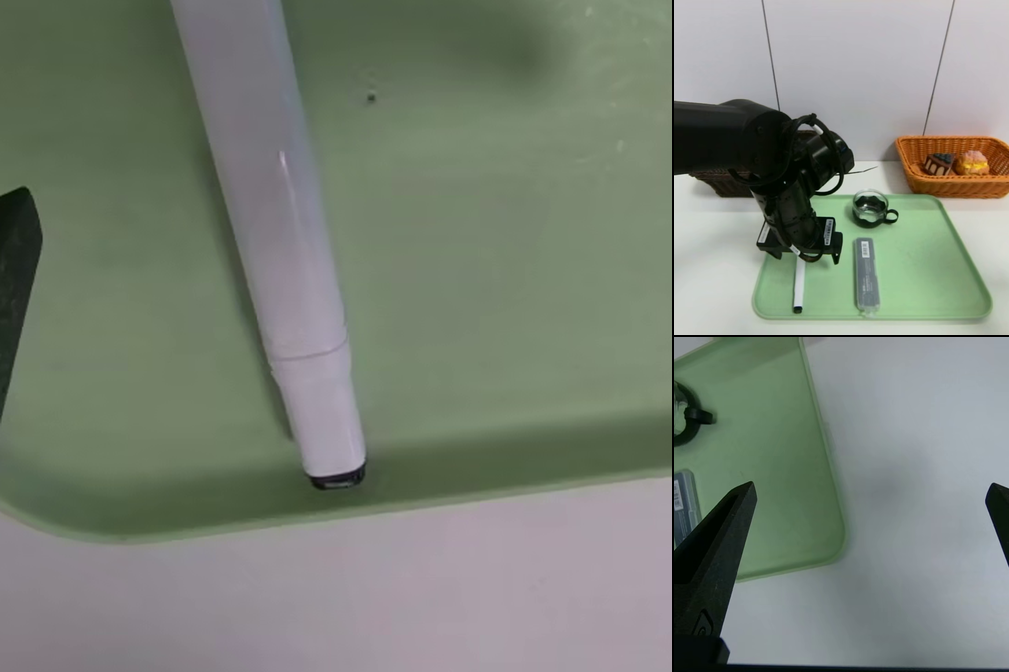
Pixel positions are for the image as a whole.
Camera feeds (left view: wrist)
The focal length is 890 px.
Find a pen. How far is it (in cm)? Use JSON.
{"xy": [237, 71], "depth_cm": 13.3}
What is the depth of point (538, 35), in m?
0.15
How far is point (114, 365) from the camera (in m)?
0.18
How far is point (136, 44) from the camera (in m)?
0.14
